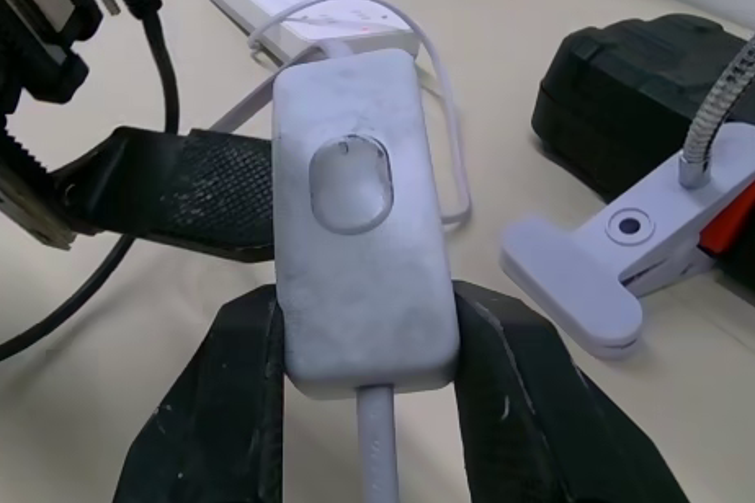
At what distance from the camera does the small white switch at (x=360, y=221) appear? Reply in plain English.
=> Looks like 9 cm.
